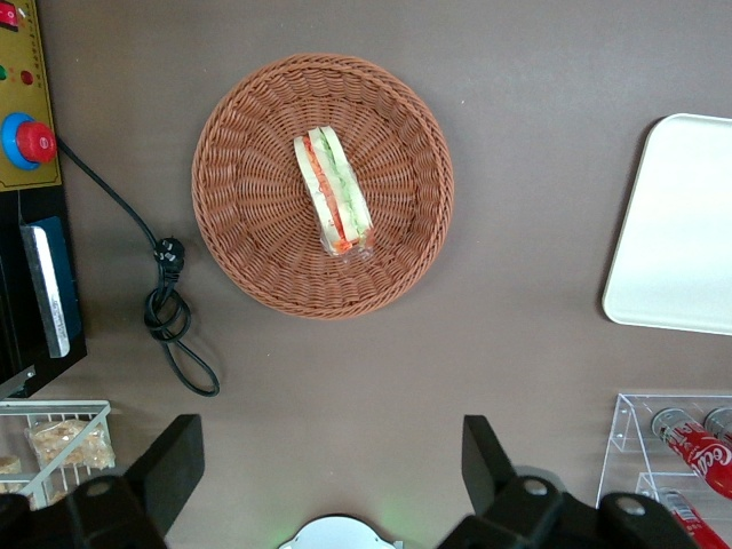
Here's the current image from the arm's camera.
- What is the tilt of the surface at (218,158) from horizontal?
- 60°.
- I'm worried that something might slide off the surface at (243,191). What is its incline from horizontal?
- 1°.
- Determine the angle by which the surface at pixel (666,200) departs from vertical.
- 89°.
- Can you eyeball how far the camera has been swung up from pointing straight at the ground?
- 16°.
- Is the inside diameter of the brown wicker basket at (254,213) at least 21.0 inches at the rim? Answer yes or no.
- No.
